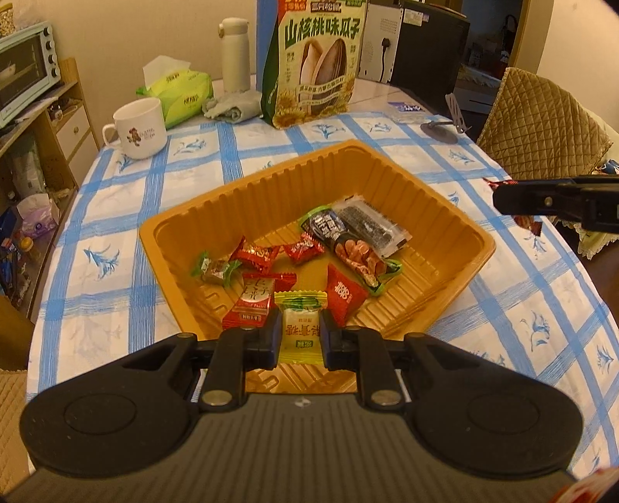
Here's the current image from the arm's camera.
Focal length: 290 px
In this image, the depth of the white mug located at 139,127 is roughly 0.36m.
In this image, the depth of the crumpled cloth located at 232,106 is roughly 0.47m.
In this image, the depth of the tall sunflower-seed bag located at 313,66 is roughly 0.42m.
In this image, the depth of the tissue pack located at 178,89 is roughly 0.46m.
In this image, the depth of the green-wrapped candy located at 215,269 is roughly 0.26m.
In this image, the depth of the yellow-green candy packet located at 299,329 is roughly 0.14m.
